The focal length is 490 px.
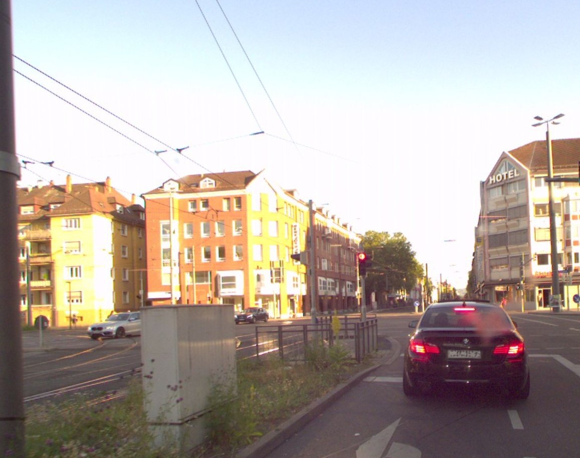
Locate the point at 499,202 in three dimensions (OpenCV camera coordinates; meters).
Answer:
(26.55, -3.39, 58.66)

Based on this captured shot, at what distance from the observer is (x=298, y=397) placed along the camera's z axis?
725 centimetres

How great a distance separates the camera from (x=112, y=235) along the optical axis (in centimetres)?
7392

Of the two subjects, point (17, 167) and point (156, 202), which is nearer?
point (17, 167)

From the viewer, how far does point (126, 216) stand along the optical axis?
79.7m

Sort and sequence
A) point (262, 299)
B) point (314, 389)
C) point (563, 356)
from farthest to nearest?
point (262, 299), point (563, 356), point (314, 389)

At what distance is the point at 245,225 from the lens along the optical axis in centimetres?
6583

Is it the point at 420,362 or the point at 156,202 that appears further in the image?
the point at 156,202

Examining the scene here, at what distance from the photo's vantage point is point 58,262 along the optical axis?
7077 cm

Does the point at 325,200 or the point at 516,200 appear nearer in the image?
the point at 325,200

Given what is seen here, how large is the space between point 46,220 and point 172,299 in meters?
30.4

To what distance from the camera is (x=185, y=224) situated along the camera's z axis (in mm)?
68500

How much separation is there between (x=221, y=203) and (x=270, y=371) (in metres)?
57.7

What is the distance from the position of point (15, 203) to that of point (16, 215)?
0.07 m

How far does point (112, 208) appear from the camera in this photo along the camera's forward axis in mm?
76438

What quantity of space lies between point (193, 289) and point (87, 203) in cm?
1909

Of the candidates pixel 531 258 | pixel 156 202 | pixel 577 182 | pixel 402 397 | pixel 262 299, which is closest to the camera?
pixel 402 397

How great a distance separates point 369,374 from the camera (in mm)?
9307

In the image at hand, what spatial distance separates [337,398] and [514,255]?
55770 millimetres

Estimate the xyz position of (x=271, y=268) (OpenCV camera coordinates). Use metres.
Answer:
(-1.88, 5.15, 63.84)

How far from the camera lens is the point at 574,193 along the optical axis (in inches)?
2099

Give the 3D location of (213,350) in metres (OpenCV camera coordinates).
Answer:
(-0.77, 1.26, 5.16)

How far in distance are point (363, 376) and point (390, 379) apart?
1.68 feet
